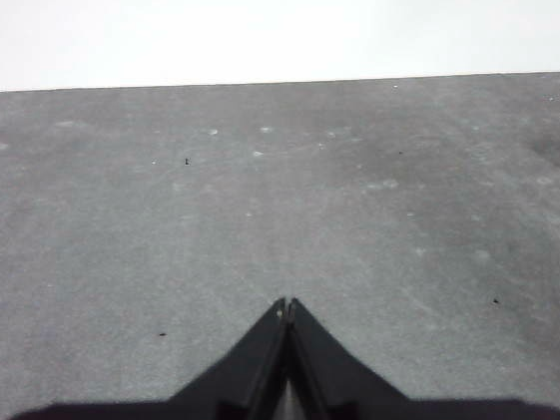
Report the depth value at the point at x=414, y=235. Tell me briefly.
366 millimetres or so.
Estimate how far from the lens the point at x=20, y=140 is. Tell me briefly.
Approximately 524 millimetres.
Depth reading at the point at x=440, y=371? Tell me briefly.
Around 252 millimetres.
